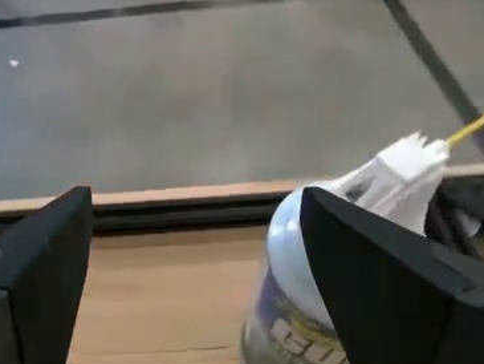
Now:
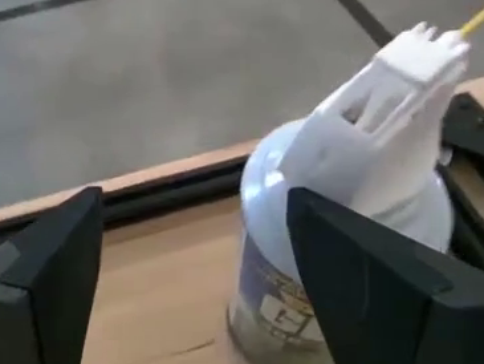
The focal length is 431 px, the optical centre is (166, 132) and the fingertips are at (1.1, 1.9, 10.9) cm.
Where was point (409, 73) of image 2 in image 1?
[397, 172]
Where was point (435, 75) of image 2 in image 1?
[417, 176]
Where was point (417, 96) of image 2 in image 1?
[401, 189]
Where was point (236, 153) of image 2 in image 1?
[276, 190]
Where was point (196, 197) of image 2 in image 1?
[232, 221]
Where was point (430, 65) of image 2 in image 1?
[413, 169]
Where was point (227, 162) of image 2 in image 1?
[264, 195]
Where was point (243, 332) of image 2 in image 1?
[254, 350]
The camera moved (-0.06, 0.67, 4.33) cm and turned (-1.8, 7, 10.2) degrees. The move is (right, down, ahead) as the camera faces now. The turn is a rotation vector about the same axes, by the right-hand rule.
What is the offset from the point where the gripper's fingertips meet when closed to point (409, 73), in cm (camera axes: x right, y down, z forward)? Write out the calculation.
Match in image 1: (397, 172)
Lens distortion: small
Without the rotation = (397, 172) rotated by (1.8, -7, -10.2) degrees = (335, 122)
Disparity in x = 335 − 409 = -74 px
Pixels from centre = 335 − 166 = 169 px
Depth = (focal length × move right − pixels from centre × move ahead) / disparity = (431 × (-0.06) − 169 × 4.33) / (-74) = (-25.86 − 731.77) / (-74) = -757.63 / (-74) = 10.2 cm
Right of the camera = (x − centre x) × depth / focal length = (409 − 166) × 10.2 / 431 = 5.8 cm
Down from the camera = (y − centre y) × depth / focal length = (73 − 132) × 10.2 / 431 = -1.4 cm
From the fingertips = (right, down, depth) − fingertips = (5.8, -1.4, 10.2) − (1.1, 1.9, 10.9) = (4.7, -3.3, -0.7) cm
If I closed now, would that point be between the fingertips? no
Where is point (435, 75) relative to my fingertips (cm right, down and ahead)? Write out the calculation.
Match in image 1: (417, 176)
Lens distortion: small
Without the rotation = (417, 176) rotated by (1.8, -7, -10.2) degrees = (353, 122)
Disparity in x = 353 − 435 = -82 px
Pixels from centre = 353 − 166 = 187 px
Depth = (focal length × move right − pixels from centre × move ahead) / disparity = (431 × (-0.06) − 187 × 4.33) / (-82) = (-25.86 − 809.71) / (-82) = -835.57 / (-82) = 10.2 cm
Right of the camera = (x − centre x) × depth / focal length = (435 − 166) × 10.2 / 431 = 6.4 cm
Down from the camera = (y − centre y) × depth / focal length = (75 − 132) × 10.2 / 431 = -1.3 cm
From the fingertips = (right, down, depth) − fingertips = (6.4, -1.3, 10.2) − (1.1, 1.9, 10.9) = (5.3, -3.2, -0.7) cm
If I closed now, would that point be between the fingertips? no
